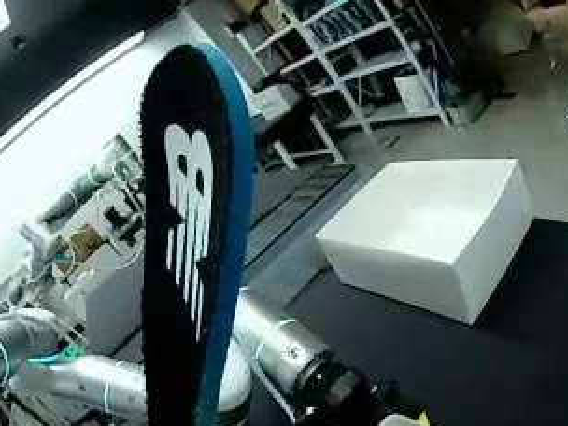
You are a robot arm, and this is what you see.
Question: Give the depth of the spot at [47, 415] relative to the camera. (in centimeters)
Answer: ~168 centimeters

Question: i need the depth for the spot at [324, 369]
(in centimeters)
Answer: ~52 centimeters

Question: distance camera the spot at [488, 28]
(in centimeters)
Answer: ~395 centimeters

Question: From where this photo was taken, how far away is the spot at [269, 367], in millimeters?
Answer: ~540 millimeters

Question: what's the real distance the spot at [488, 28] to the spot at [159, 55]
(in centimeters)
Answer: ~408 centimeters

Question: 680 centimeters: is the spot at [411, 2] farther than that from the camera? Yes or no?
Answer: no

